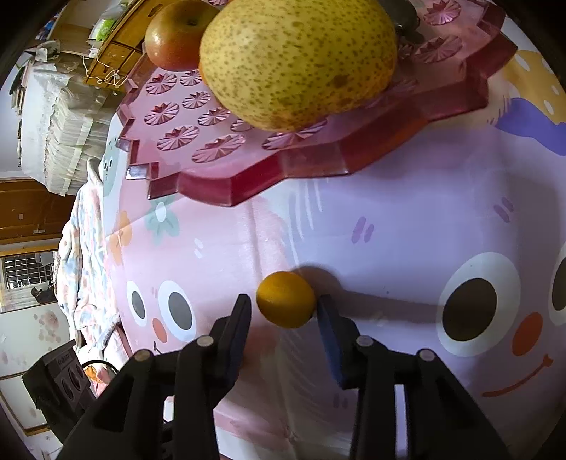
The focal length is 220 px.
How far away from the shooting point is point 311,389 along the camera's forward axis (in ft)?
0.45

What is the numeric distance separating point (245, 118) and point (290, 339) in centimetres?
13.4

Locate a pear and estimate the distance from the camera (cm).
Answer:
(297,60), 4.0 cm

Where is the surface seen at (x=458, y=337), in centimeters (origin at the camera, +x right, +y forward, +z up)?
(10.6, 9.0, -5.7)

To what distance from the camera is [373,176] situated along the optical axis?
0.356 feet

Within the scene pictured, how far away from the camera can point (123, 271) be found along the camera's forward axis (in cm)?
25.8

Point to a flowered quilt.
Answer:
[88, 248]

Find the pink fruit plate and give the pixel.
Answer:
(318, 156)

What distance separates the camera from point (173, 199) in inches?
7.21

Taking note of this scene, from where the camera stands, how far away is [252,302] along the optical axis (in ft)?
0.50

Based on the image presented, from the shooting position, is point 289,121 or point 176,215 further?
point 176,215

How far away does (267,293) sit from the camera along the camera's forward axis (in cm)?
11.3

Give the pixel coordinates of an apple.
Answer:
(177, 35)

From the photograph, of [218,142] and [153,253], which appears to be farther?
[153,253]

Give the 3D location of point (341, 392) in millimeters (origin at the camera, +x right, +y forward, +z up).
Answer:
(41, 126, -108)

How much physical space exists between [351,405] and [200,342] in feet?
0.41

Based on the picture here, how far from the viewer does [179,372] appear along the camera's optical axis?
58 millimetres

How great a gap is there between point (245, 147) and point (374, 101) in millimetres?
57

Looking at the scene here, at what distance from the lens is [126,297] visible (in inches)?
10.37

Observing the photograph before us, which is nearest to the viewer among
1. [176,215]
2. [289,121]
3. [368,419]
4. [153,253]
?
[368,419]

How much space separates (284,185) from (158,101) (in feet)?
0.42

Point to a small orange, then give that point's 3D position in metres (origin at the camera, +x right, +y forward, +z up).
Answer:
[286, 304], at (0.001, 0.110, -0.032)
